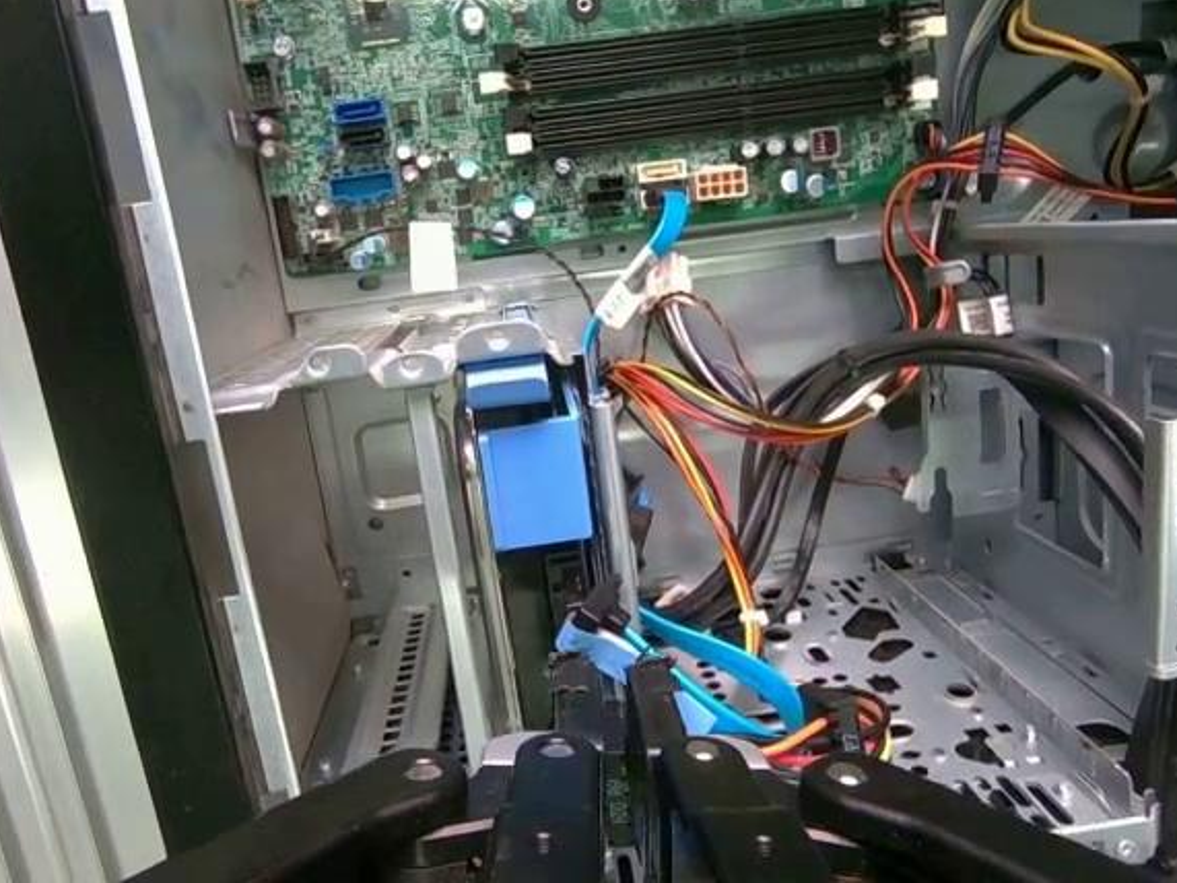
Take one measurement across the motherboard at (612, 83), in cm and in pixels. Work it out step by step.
Physical size ≈ 23.9 cm
Edges: (246, 83), (930, 83)
Size in pixels = 930 − 246 = 684 px
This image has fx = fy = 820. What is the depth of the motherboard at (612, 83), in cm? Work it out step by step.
Depth = focal length × physical size ÷ size in pixels = 820 × 23.9 ÷ 684 = 28.7 cm
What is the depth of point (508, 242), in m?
0.301
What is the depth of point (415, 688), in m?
0.267
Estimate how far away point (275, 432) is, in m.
0.281
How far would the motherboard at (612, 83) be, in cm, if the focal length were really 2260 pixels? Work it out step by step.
Depth = focal length × physical size ÷ size in pixels = 2260 × 23.9 ÷ 684 = 79.0 cm
